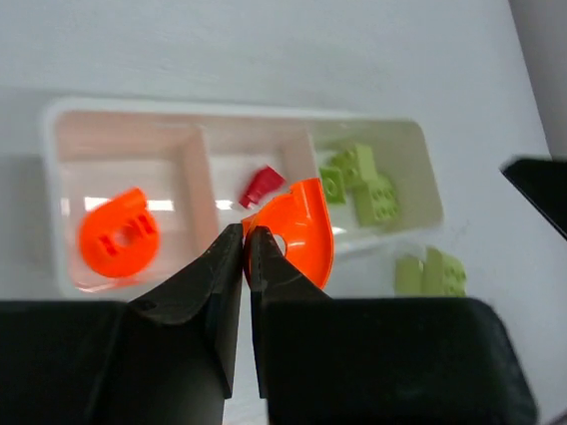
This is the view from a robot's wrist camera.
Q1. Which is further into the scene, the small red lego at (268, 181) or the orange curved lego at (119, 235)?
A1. The small red lego.

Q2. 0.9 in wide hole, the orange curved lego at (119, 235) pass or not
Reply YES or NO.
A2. NO.

